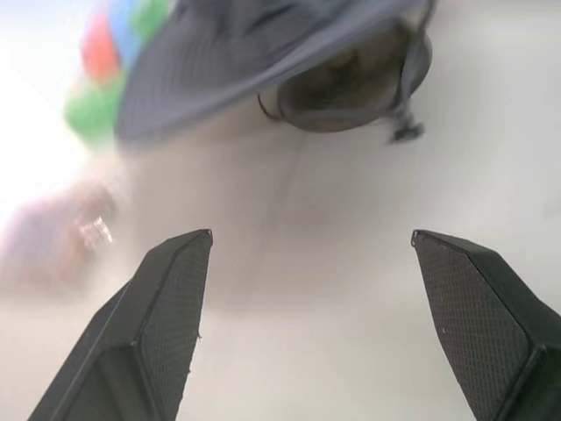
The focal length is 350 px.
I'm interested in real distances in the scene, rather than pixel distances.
| Euclidean the point at <481, 346>–the point at <429, 285> | 2.6 centimetres |
| depth reading for the point at <481, 346> | 7.0 centimetres |
| the point at <447, 252> depth estimate | 8.4 centimetres |
| depth to the point at <195, 299> | 8.4 centimetres |
